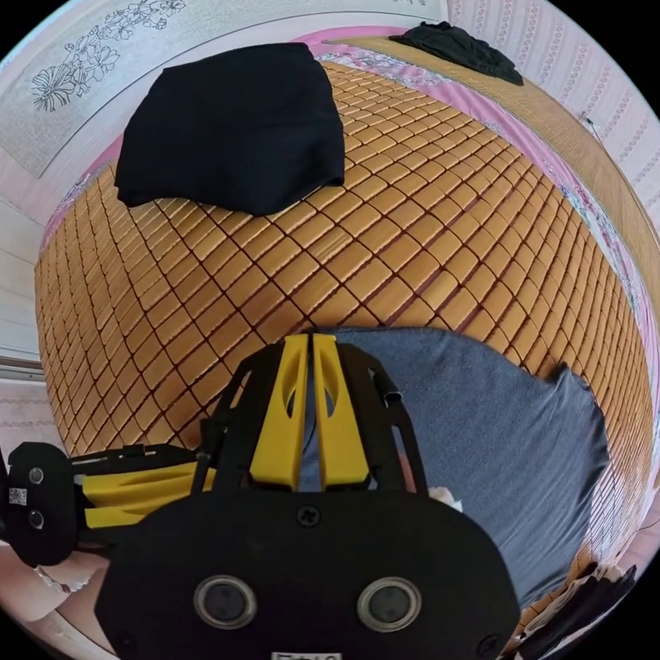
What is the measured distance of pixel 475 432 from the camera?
0.503ft

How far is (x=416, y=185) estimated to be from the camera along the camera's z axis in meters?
0.20

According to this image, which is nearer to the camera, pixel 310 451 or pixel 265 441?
pixel 265 441

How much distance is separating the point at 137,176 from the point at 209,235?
0.332ft

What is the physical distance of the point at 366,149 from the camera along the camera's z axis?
0.700 feet

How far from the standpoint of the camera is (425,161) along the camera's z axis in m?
0.21

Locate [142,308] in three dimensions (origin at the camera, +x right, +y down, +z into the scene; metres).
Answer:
(-0.188, -0.023, 0.182)

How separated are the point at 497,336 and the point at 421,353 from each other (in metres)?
0.08

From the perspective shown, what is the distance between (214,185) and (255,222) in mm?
53

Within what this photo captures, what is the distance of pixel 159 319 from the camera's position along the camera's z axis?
0.18 meters

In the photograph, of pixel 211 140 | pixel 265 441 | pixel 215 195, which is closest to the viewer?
pixel 265 441

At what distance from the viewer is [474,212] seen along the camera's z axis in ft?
0.64

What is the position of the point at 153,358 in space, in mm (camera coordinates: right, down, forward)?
(-163, 26, 172)

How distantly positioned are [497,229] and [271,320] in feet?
0.79

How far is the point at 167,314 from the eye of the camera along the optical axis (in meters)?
0.18

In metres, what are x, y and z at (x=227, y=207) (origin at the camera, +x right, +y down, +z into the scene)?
(-0.094, -0.117, 0.185)

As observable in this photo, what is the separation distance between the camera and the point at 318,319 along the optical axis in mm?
175

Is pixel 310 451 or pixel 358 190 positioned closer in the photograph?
pixel 310 451

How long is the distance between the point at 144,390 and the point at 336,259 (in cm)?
21.2

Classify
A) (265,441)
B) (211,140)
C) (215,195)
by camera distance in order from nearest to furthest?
1. (265,441)
2. (211,140)
3. (215,195)

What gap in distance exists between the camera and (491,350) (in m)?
0.16

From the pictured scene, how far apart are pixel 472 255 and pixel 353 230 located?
0.11 m
